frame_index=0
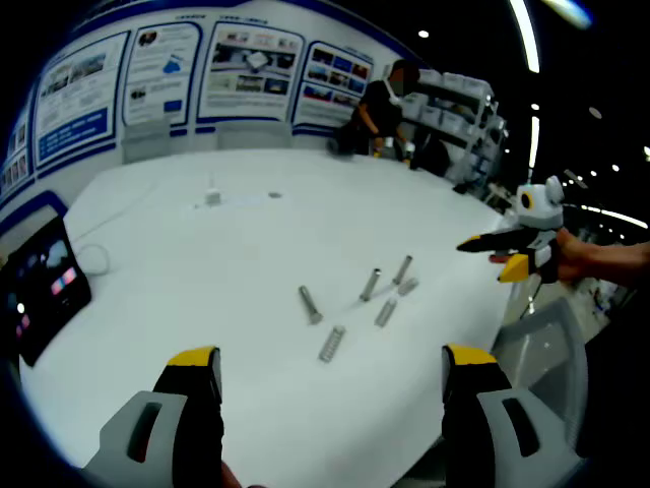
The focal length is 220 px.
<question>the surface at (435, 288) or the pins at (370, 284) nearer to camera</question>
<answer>The pins at (370, 284)</answer>
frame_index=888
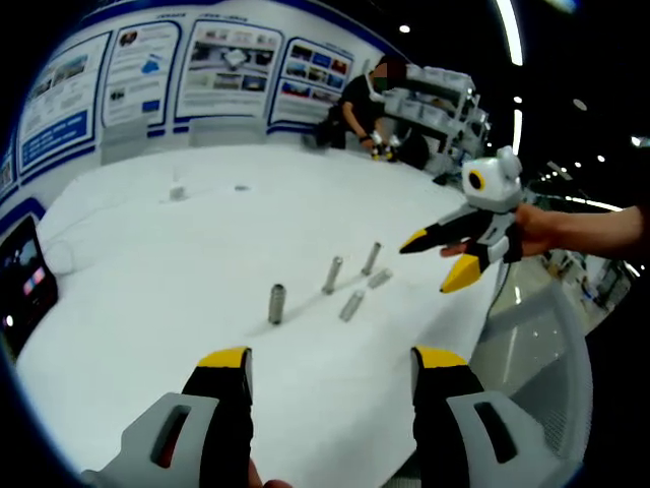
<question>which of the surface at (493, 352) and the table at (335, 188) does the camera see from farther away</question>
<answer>The table at (335, 188)</answer>
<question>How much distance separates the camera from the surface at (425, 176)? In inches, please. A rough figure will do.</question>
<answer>57 inches</answer>
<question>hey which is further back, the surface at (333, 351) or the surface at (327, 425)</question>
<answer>The surface at (333, 351)</answer>
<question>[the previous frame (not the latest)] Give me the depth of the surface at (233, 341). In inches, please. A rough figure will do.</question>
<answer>9 inches</answer>
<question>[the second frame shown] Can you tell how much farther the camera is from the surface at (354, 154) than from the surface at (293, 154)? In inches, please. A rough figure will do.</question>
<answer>17 inches</answer>
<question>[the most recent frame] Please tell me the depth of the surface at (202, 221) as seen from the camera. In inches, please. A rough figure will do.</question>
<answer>14 inches</answer>
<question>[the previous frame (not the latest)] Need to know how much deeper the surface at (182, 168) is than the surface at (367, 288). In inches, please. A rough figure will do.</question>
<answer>12 inches</answer>
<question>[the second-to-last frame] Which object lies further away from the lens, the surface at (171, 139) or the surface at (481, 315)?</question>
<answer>The surface at (171, 139)</answer>
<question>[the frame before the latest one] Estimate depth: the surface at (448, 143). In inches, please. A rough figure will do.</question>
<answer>85 inches</answer>
